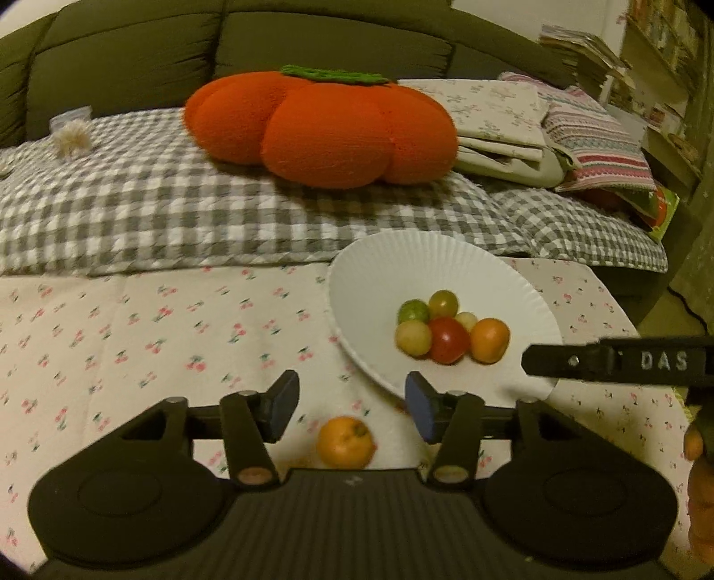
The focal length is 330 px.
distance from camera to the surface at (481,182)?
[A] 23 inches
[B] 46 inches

A

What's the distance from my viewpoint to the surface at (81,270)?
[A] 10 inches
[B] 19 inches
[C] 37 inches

A

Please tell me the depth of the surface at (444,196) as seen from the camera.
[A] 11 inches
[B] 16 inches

B

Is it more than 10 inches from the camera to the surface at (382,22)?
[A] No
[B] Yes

B

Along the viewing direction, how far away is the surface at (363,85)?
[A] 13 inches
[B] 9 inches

A

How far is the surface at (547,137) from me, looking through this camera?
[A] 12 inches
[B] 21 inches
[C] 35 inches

B

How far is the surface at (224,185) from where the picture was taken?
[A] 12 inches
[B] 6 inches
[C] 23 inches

A

